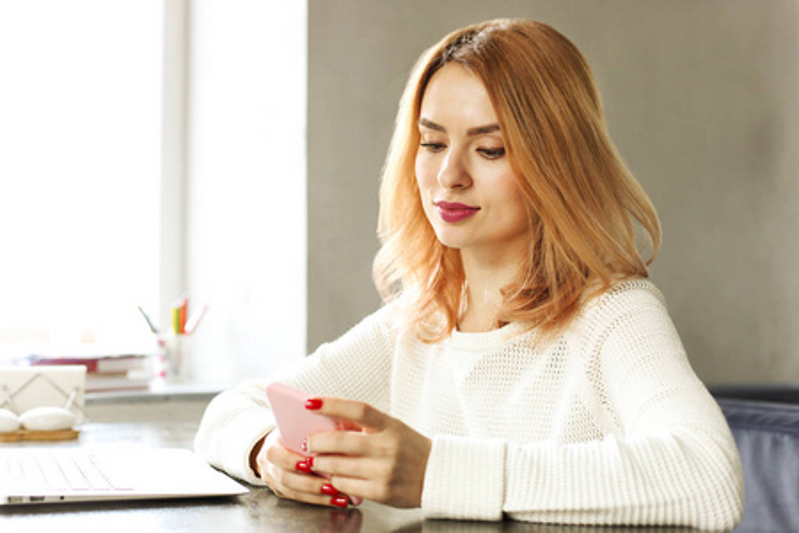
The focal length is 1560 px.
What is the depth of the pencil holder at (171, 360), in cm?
275.4
